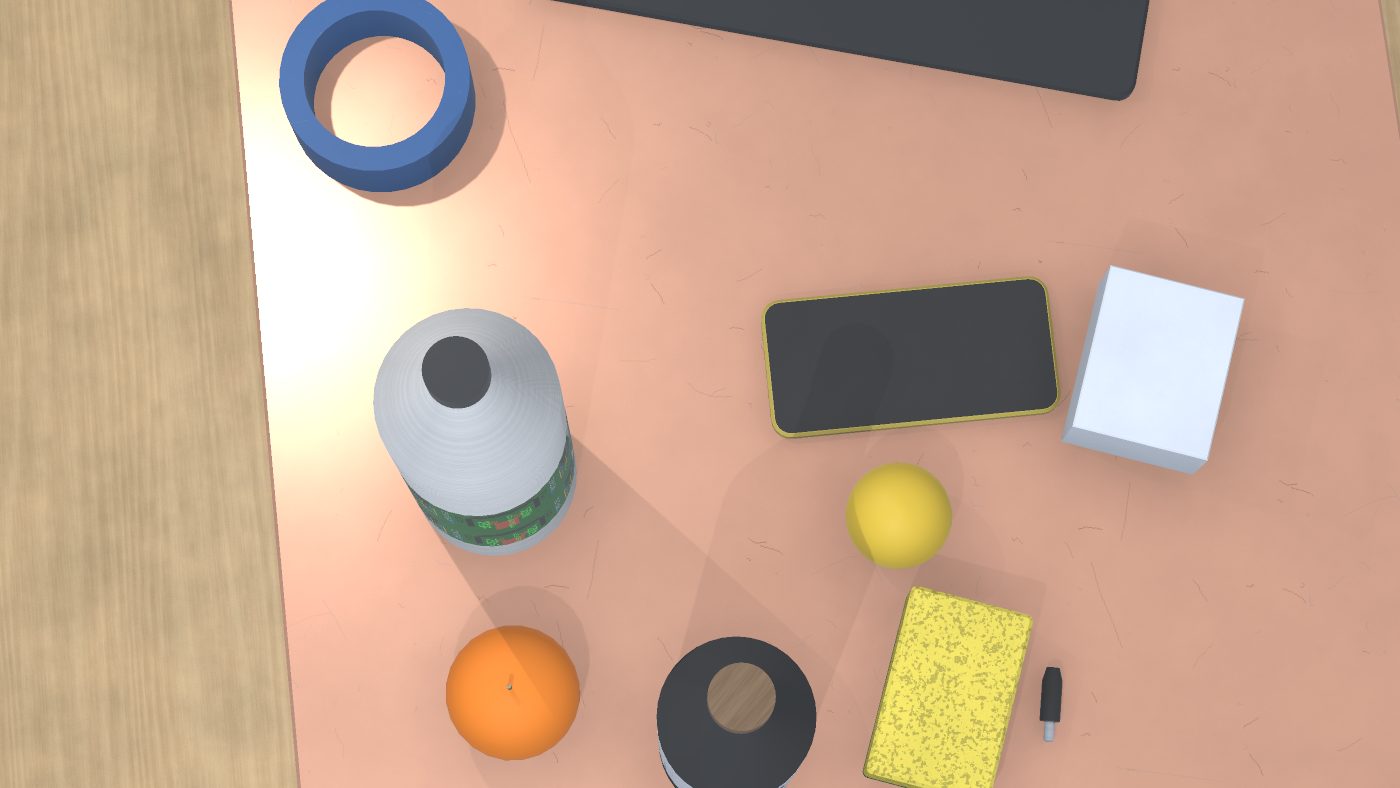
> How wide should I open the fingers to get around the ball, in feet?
0.2 feet
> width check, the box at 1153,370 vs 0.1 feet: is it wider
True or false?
True.
